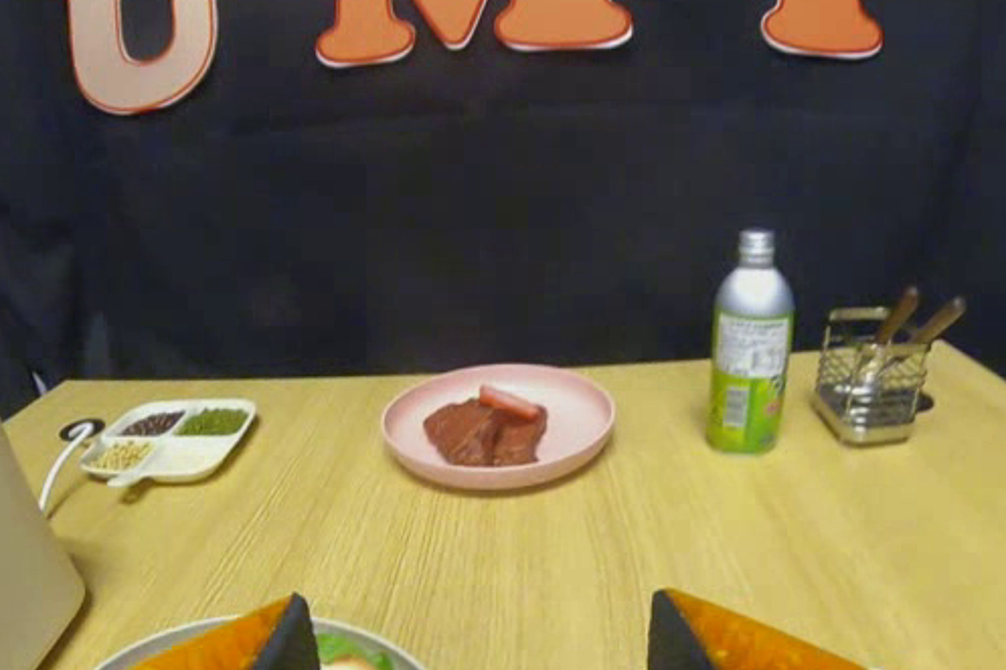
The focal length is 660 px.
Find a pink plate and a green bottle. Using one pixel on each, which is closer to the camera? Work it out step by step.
Pink plate: pixel (567, 393), depth ≈ 64.7 cm
Green bottle: pixel (756, 306), depth ≈ 47.8 cm
Comparison: 47.8 < 64.7
Answer: green bottle
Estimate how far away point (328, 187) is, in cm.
80.8
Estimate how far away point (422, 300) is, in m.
0.846
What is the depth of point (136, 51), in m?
0.773
